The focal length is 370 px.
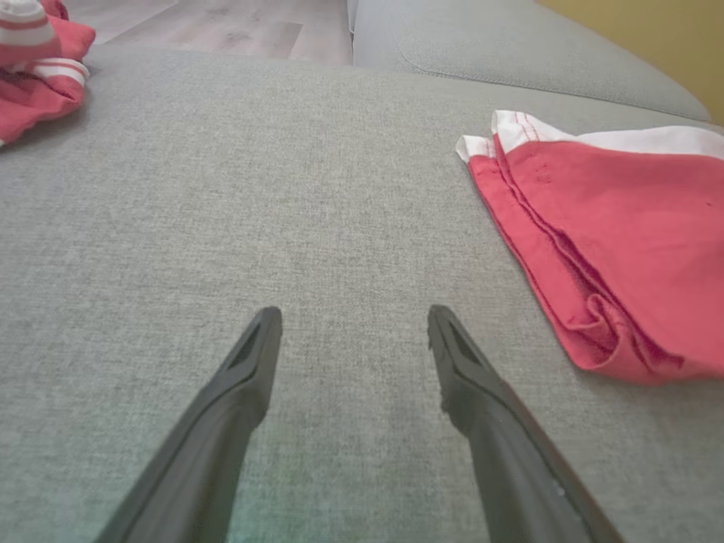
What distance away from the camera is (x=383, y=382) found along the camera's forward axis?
0.380 feet

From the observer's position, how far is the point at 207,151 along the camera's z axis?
18.6 cm

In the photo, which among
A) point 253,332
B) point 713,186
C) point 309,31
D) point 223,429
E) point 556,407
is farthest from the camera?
point 309,31

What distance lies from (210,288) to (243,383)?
2.47 inches

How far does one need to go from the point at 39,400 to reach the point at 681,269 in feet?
0.75

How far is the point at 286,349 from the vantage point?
11.9 centimetres

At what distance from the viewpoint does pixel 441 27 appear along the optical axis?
0.62 m

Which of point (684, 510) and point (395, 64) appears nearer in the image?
point (684, 510)

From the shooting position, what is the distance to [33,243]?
0.440 ft

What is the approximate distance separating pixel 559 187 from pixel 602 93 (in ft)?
1.63

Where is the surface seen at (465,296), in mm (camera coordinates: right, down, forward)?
(40, 10, 143)

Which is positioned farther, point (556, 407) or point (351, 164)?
point (351, 164)

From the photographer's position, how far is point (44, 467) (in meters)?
0.09

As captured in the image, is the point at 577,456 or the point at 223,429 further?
the point at 577,456

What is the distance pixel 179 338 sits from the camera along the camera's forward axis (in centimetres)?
11.7

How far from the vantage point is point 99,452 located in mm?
93

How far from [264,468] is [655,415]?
0.13 meters

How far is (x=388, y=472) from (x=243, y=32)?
2.10m

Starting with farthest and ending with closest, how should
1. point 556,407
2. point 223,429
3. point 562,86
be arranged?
point 562,86 > point 556,407 > point 223,429

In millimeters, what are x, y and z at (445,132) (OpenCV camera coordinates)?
(52, -87, 235)

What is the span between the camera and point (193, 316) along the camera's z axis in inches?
4.81

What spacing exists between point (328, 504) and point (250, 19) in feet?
7.81

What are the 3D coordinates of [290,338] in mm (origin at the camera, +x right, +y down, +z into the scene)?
(-24, 22, 122)
